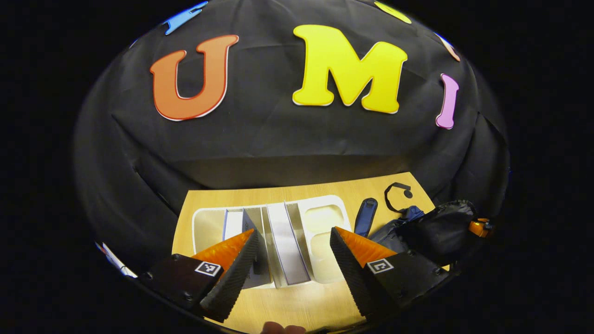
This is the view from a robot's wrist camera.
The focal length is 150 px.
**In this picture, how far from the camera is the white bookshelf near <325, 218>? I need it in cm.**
approximately 28.7 centimeters

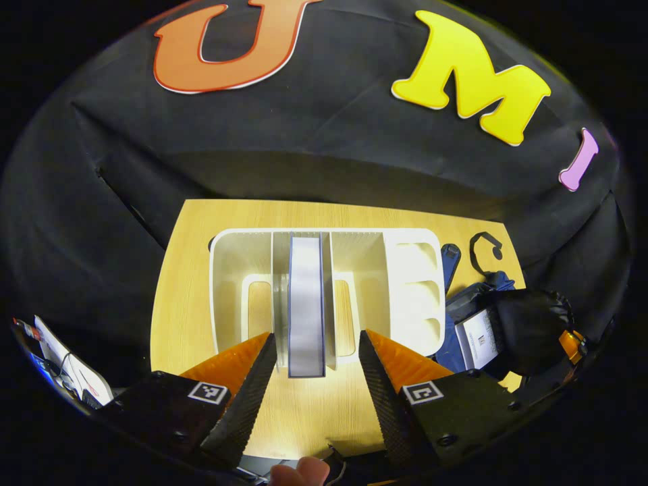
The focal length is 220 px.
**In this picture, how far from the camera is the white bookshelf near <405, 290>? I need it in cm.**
approximately 28.6 centimeters

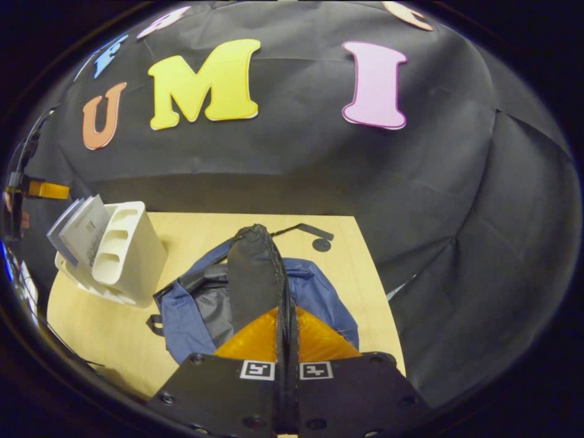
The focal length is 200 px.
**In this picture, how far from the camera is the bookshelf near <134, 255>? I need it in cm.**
approximately 34.2 centimeters

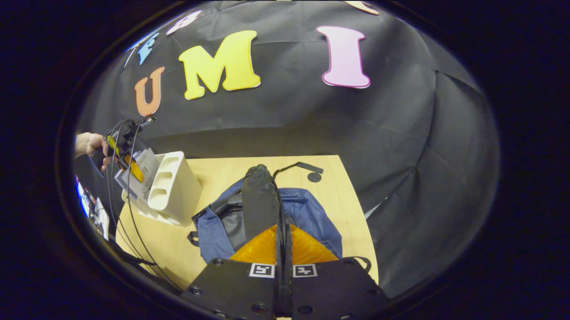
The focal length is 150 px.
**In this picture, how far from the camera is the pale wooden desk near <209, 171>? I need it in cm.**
approximately 66.5 centimeters

